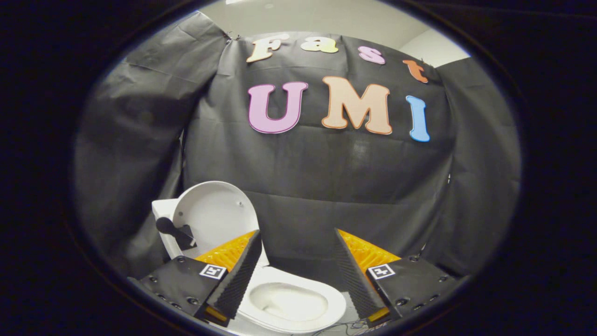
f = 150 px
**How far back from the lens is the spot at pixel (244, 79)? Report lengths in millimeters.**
around 662 millimeters

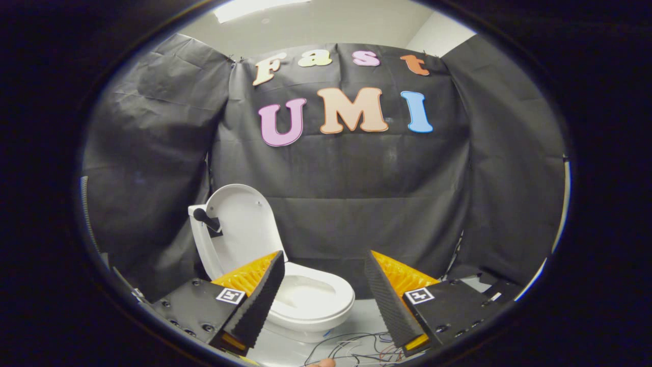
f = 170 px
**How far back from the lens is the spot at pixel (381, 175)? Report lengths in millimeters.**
around 799 millimeters

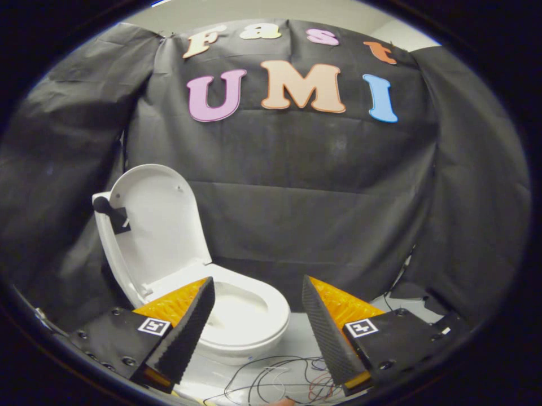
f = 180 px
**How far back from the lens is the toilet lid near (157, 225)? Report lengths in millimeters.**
around 491 millimeters

